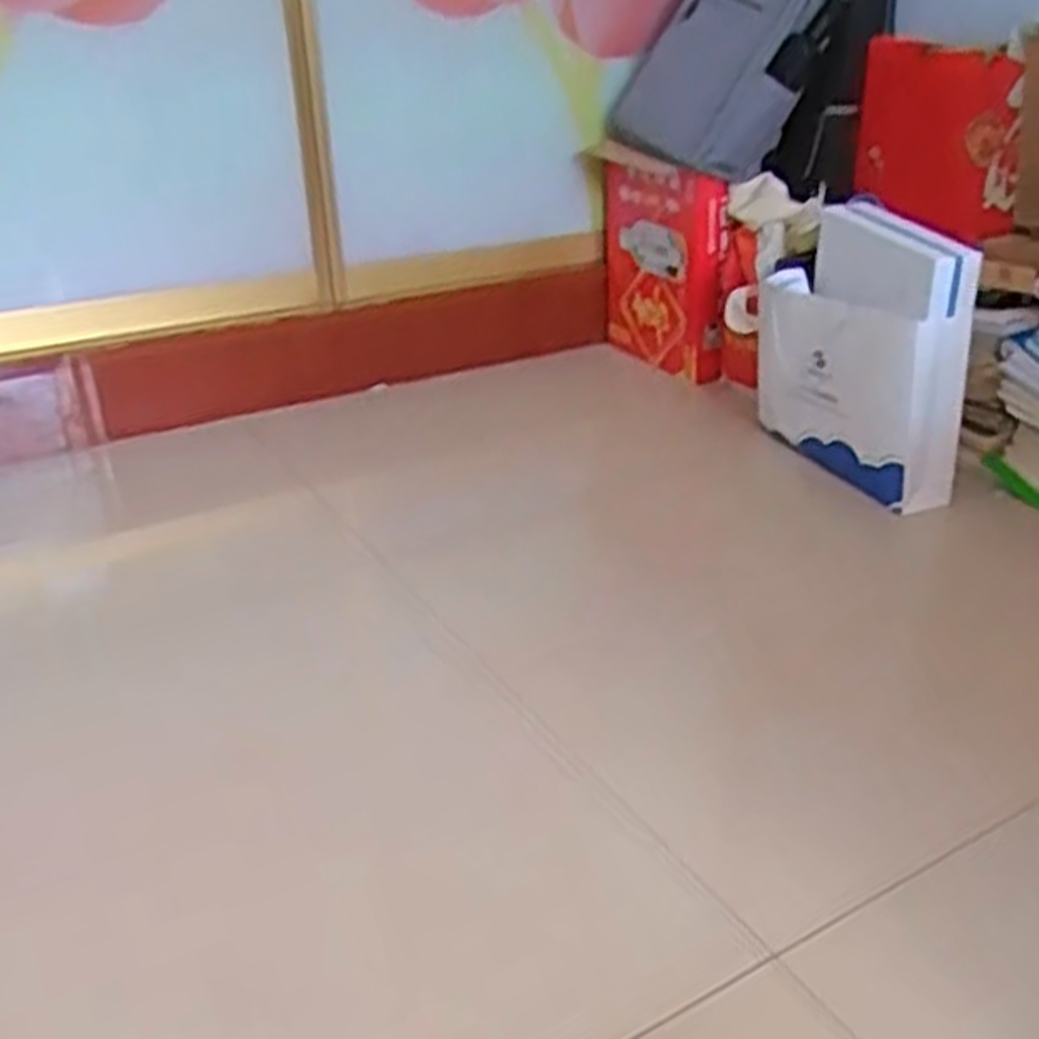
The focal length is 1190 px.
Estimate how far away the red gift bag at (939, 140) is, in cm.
180.4
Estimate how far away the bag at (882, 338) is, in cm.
158.7
